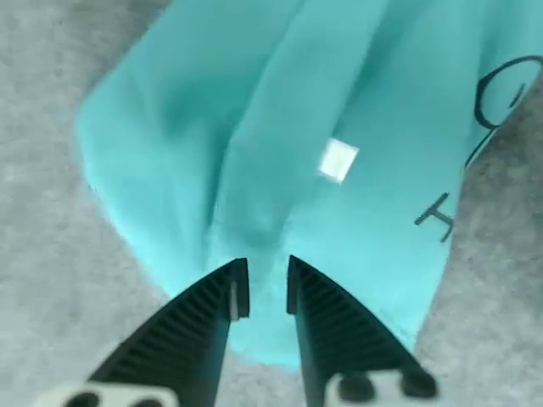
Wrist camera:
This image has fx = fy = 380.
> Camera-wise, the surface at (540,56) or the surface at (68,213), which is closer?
surface at (540,56)
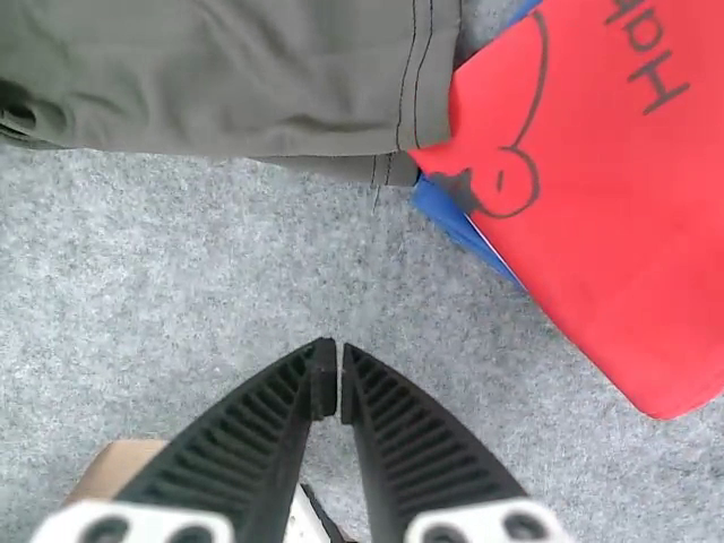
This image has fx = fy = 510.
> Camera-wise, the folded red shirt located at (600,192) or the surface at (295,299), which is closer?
folded red shirt located at (600,192)
